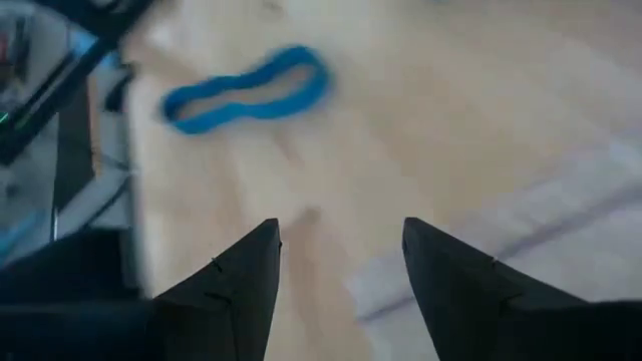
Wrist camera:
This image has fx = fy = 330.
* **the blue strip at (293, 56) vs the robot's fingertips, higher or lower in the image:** higher
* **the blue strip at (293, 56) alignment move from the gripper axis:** 2.8 centimeters left; 5.7 centimeters up
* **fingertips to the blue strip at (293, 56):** 15.2 centimeters
